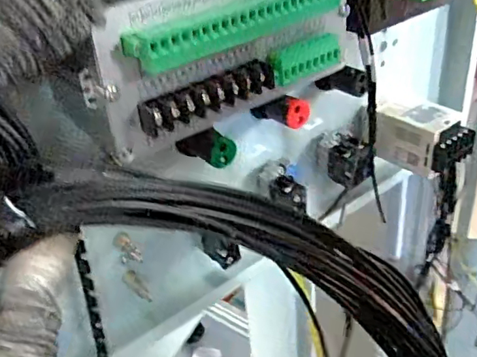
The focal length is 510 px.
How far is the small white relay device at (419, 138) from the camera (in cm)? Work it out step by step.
Endpoints: (376, 138), (475, 138)
Physical span ≈ 8.4 cm
Span in the image = 475 − 376 = 99 px
Depth = focal length × physical span / span in the image = 510 × 8.4 / 99 = 43.3 cm
